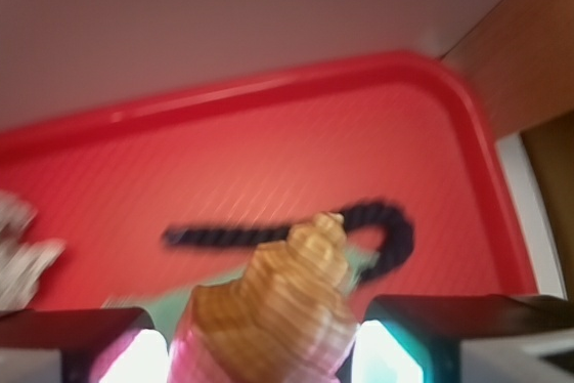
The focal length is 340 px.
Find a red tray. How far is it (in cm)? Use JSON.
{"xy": [294, 143], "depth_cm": 24.4}
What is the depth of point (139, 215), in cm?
23.2
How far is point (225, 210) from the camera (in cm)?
23.5
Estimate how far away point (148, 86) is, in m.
0.226
